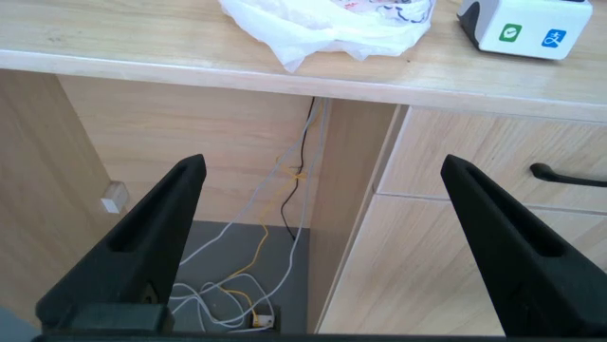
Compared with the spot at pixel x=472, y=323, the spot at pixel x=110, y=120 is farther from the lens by 272 millimeters.
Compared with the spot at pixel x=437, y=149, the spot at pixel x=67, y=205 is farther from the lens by 594 millimeters.
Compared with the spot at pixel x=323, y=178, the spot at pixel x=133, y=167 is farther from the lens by 201 millimeters.
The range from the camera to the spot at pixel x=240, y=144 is 993 millimeters.
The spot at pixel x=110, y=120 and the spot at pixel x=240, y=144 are 390 millimeters apart.
